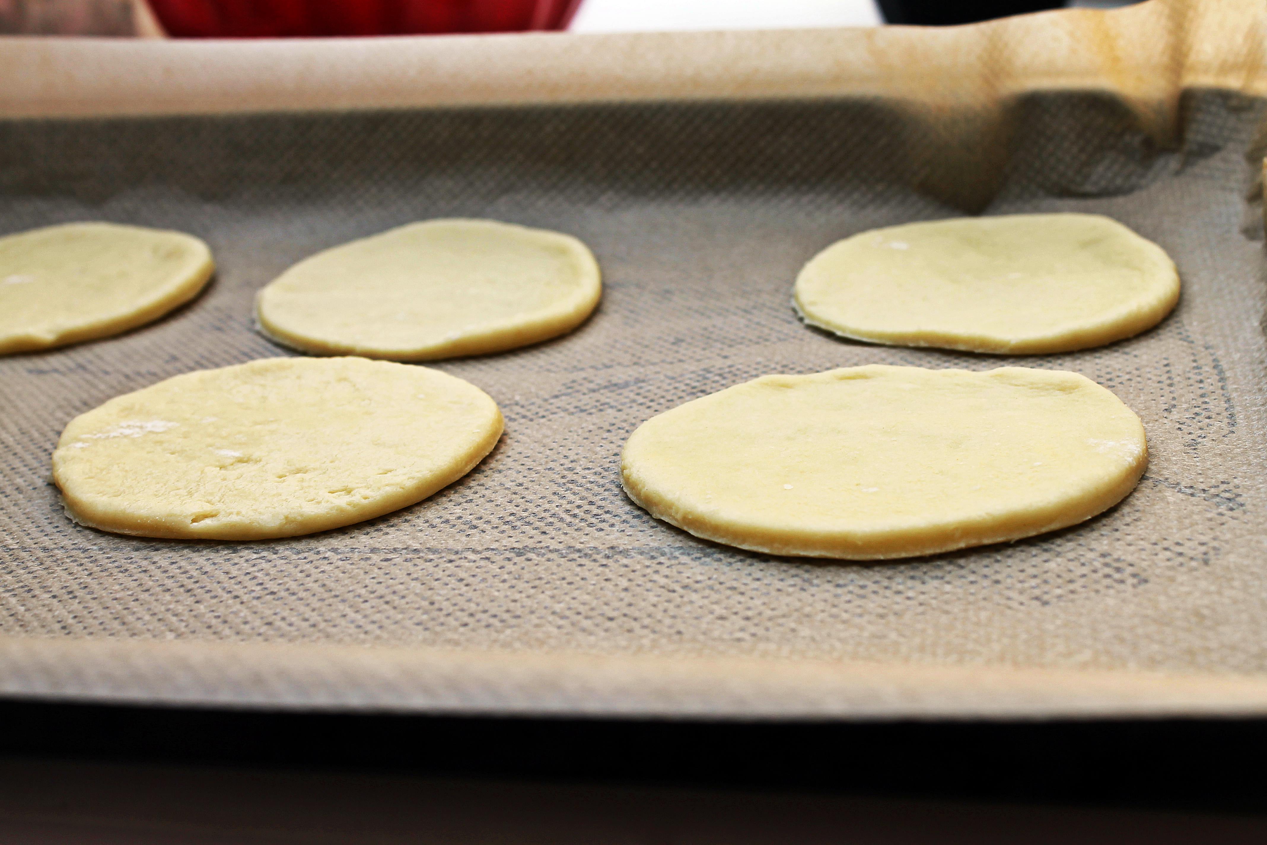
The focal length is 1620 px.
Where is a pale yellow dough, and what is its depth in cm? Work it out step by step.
Position in the image: (888, 461)
Opposite edges: (622, 473), (1147, 446)
Span in the image = sqrt((1147 - 622)^2 + (473 - 446)^2) = 526 px
Actual span ≈ 9.5 cm
Depth = focal length * actual span / span in the image = 1620 * 9.5 / 526 = 29.3 cm
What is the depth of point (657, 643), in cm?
26.3
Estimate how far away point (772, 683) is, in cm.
22.7
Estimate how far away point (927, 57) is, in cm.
40.5
